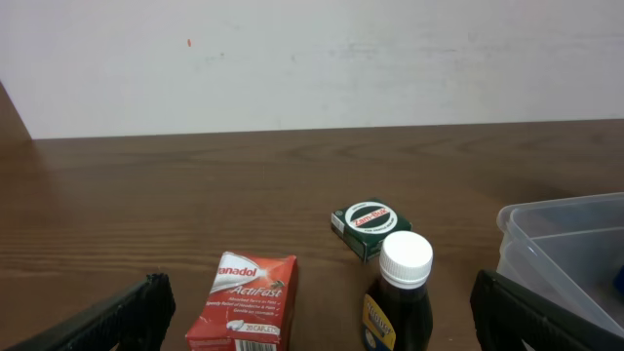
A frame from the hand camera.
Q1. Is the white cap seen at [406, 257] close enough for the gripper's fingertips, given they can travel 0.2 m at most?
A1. yep

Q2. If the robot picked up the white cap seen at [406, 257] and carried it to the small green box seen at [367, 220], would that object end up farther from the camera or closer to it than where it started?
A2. farther

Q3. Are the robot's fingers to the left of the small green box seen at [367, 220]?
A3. yep

